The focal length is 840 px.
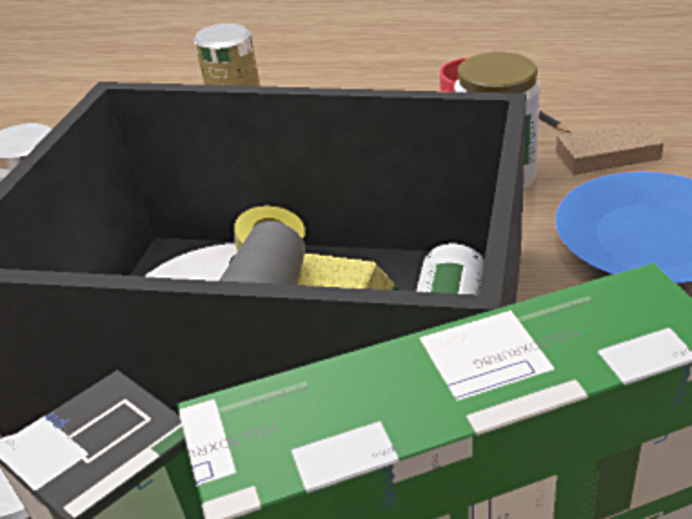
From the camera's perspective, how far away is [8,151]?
792mm

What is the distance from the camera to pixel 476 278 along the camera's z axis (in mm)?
730

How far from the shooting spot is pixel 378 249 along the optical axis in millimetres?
866

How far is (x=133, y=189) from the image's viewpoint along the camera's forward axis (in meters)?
0.879

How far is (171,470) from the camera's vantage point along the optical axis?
385 mm

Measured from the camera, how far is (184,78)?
1252 mm

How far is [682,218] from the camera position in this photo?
2.798ft

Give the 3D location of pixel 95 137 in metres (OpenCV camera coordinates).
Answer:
(-0.223, -0.108, 0.809)

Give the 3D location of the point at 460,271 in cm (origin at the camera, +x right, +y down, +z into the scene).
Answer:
(10.0, 1.0, 72.5)

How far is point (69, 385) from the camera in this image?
645 millimetres

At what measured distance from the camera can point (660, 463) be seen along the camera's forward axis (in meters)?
0.330

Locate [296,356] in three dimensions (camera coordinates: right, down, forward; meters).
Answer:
(-0.033, 0.067, 0.576)
